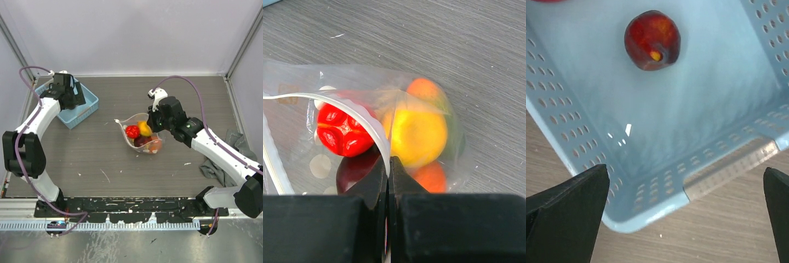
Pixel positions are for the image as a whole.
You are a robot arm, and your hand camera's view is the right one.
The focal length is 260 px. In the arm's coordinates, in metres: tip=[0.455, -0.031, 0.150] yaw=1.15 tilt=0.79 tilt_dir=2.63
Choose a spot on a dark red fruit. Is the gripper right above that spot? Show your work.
Dark red fruit: at (652, 39)
Spot straight below the gripper: (675, 145)
Gap right in the picture ≈ -0.022 m
Gap up in the picture ≈ 0.093 m
Picture right, in the arm's axes = (cos(yaw), sin(yaw)) = (cos(1.15), sin(1.15)) = (0.408, 0.913)
Picture up, in the arm's axes = (-sin(yaw), cos(yaw)) = (-0.913, 0.408)
Move = gap right · picture right + gap up · picture up = -0.022 · (0.408, 0.913) + 0.093 · (-0.913, 0.408) = (-0.094, 0.018) m
New position = tip + move = (0.455, -0.031) + (-0.094, 0.018) = (0.361, -0.013) m
Distance to move = √((-0.094)² + 0.018²) = 0.096 m
Lined up (within 0.02 m)? 0.096 ≥ 0.02, so no
